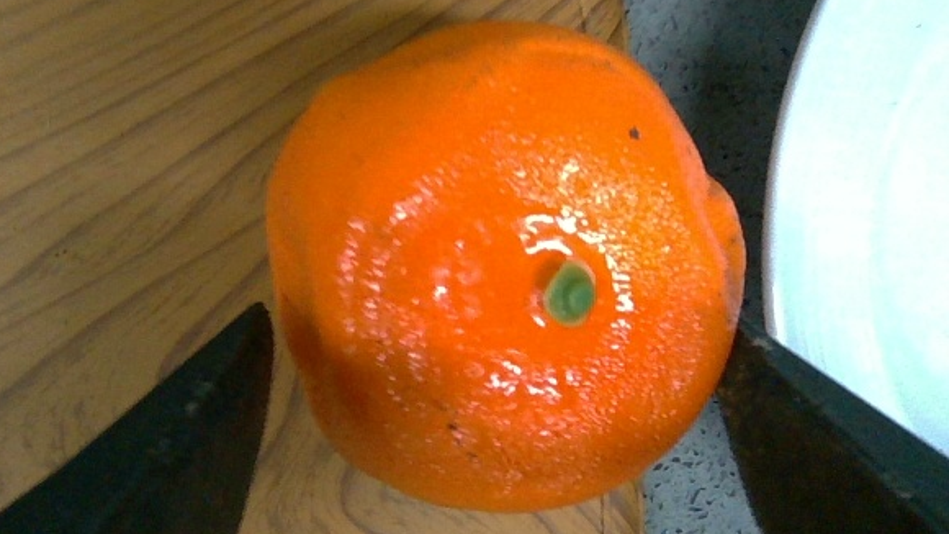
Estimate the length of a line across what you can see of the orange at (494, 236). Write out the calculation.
True size ~ 6.8 cm
Edge pixels: (417, 40), (596, 497)
Apparent size = sqrt((596 - 417)**2 + (497 - 40)**2) = 491 px
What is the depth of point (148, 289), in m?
0.126
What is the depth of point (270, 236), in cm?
9.5
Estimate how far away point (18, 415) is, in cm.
12.2
